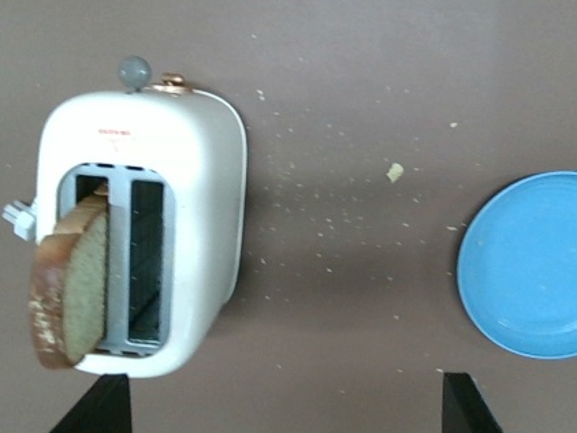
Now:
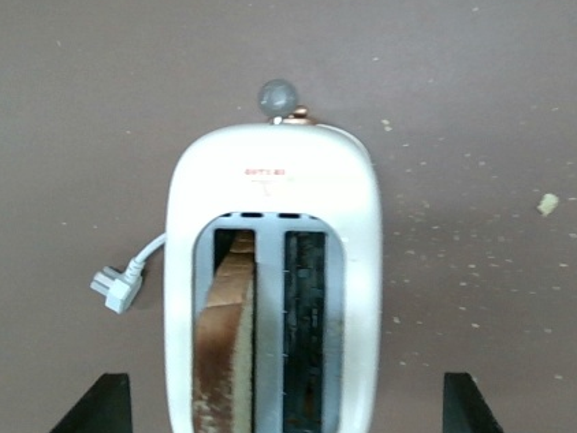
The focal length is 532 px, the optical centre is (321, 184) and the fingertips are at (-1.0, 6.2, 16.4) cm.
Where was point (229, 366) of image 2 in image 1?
[59, 278]
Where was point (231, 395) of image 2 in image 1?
[61, 299]
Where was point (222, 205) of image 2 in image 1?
[80, 156]
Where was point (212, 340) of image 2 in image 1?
[48, 258]
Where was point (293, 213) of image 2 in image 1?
[137, 166]
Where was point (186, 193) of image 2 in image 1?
[53, 144]
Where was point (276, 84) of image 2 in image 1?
[133, 59]
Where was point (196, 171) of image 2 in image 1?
[61, 127]
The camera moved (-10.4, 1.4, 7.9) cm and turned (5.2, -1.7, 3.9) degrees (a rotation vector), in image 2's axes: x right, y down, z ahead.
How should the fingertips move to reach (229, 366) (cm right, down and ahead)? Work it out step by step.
In image 1: (59, 278)
Lens distortion: small
With the camera's turn undone = (59, 278) rotated by (-5.2, 1.7, -3.9) degrees = (82, 344)
Disparity in x = 82 - 229 = -147 px
Pixels from centre = 82 - 321 = -239 px
Depth = (focal length * move right - pixels from centre * move ahead) / disparity = (532 * (-10.4) - (-239) * 7.9) / (-147) = (-5532.8 - (-1888.1)) / (-147) = -3644.7 / (-147) = 24.8 cm
Right of the camera ≈ -4.4 cm
Down from the camera ≈ 8.6 cm
Offset = (right, down, depth) - fingertips = (-4.4, 8.6, 24.8) - (-1.0, 6.2, 16.4) = (-3.4, 2.4, 8.4) cm
Would the fingertips close on that exact spot? no
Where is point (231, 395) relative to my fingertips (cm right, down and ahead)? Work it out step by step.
In image 1: (61, 299)
Lens distortion: small
With the camera's turn undone = (61, 299) rotated by (-5.2, 1.7, -3.9) degrees = (84, 366)
Disparity in x = 84 - 231 = -147 px
Pixels from centre = 84 - 321 = -237 px
Depth = (focal length * move right - pixels from centre * move ahead) / disparity = (532 * (-10.4) - (-237) * 7.9) / (-147) = (-5532.8 - (-1872.3)) / (-147) = -3660.5 / (-147) = 24.9 cm
Right of the camera ≈ -4.3 cm
Down from the camera ≈ 10.0 cm
Offset = (right, down, depth) - fingertips = (-4.3, 10.0, 24.9) - (-1.0, 6.2, 16.4) = (-3.3, 3.8, 8.5) cm
Would the fingertips close on that exact spot? no
